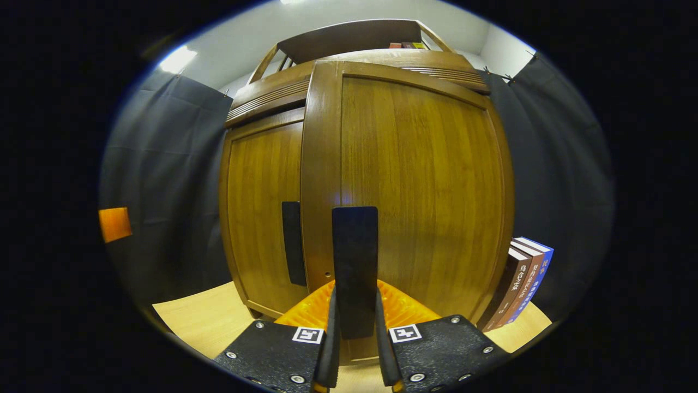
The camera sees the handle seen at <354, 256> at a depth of 111 mm.
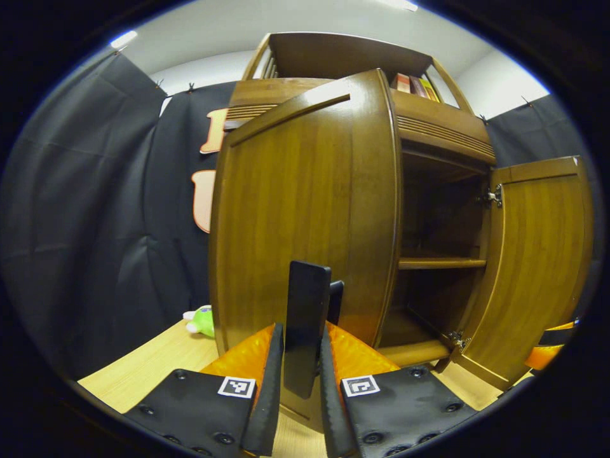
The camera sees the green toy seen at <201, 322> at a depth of 494 mm.
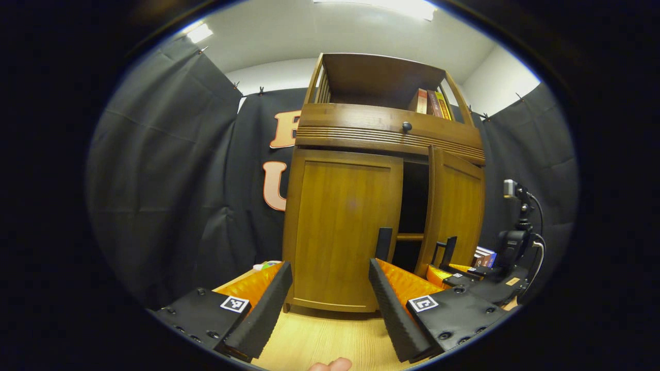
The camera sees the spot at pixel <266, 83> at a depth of 1081 mm.
